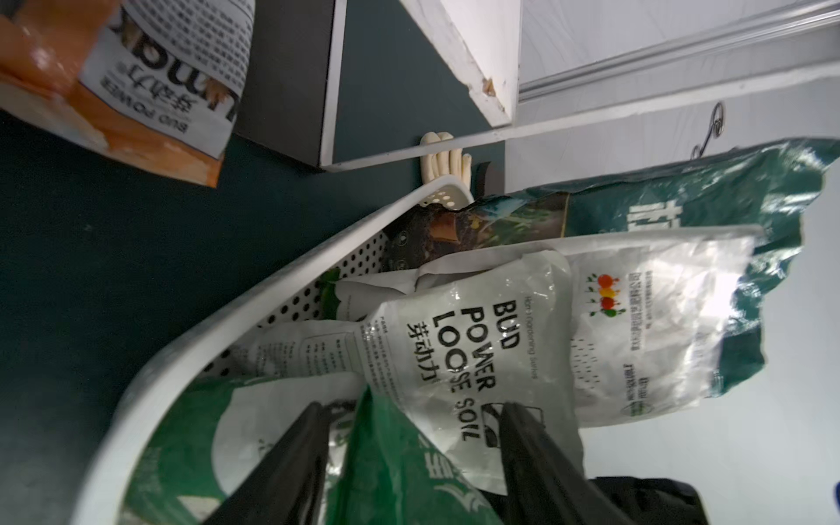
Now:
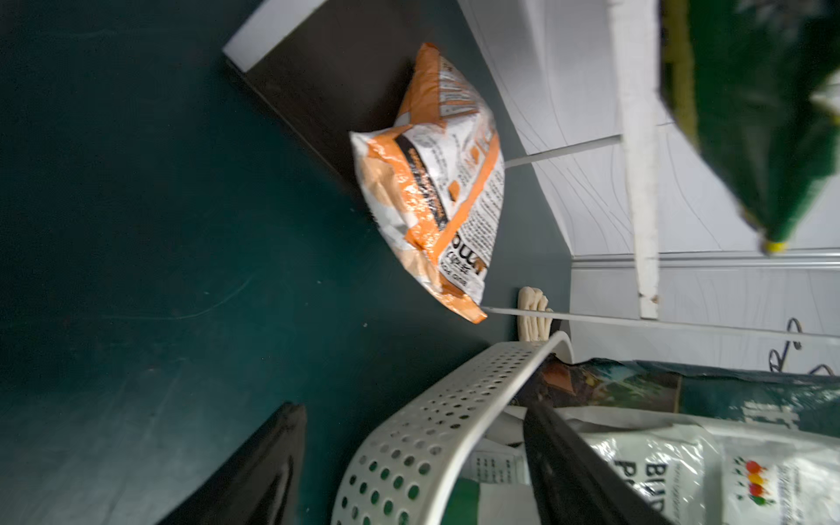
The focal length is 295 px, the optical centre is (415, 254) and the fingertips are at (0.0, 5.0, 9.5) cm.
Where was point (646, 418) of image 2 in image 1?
[500, 254]
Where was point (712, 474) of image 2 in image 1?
[564, 297]
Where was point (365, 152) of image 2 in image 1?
out of view
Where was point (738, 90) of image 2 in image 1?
out of view
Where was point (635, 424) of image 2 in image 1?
[489, 264]
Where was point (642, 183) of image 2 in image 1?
out of view
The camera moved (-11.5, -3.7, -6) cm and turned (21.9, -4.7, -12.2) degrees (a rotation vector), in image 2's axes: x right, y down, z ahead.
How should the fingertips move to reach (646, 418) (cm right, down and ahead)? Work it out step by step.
In image 1: (500, 254)
Lens distortion: small
Without the rotation = (500, 254) rotated by (-21.9, 4.7, 12.2) degrees = (521, 398)
Disparity in x = 521 - 646 = -125 px
Pixels from centre = 521 - 415 = 106 px
Depth = (focal length · move right - pixels from centre · move ahead) / disparity = (295 · (-11.5) - 106 · (-6)) / (-125) = (-3392.5 - (-636)) / (-125) = -2756.5 / (-125) = 22.1 cm
Right of the camera ≈ 17.4 cm
Down from the camera ≈ 11.6 cm
From the fingertips = (right, down, depth) - fingertips = (17.4, 11.6, 22.1) - (0.0, 5.0, 9.5) = (17.4, 6.6, 12.6) cm
Between the fingers? no
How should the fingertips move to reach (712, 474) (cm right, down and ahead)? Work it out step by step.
In image 1: (564, 297)
Lens distortion: small
Without the rotation = (564, 297) rotated by (-21.9, 4.7, 12.2) degrees = (596, 474)
Disparity in x = 596 - 712 = -116 px
Pixels from centre = 596 - 415 = 181 px
Depth = (focal length · move right - pixels from centre · move ahead) / disparity = (295 · (-11.5) - 181 · (-6)) / (-116) = (-3392.5 - (-1086)) / (-116) = -2306.5 / (-116) = 19.9 cm
Right of the camera ≈ 20.1 cm
Down from the camera ≈ 14.0 cm
From the fingertips = (right, down, depth) - fingertips = (20.1, 14.0, 19.9) - (0.0, 5.0, 9.5) = (20.1, 9.0, 10.4) cm
Between the fingers? no
